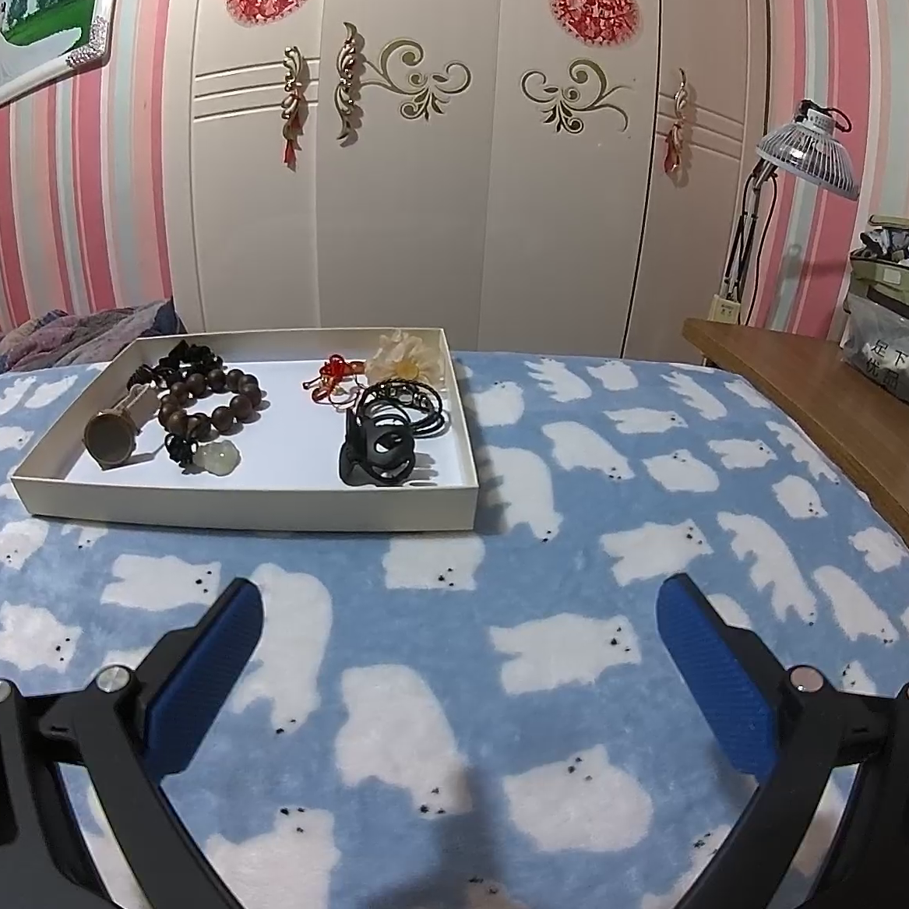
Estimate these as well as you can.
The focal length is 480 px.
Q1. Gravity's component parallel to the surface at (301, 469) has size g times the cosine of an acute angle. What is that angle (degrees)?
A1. 87°.

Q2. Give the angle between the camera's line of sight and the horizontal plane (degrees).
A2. 36°.

